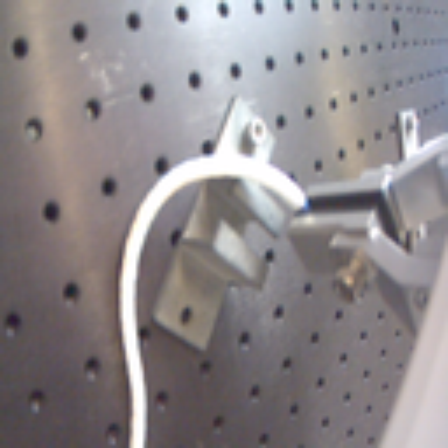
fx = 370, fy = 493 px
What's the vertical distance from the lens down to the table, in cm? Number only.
14.1
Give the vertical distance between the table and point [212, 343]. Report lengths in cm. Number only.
0.0
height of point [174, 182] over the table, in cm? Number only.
1.9
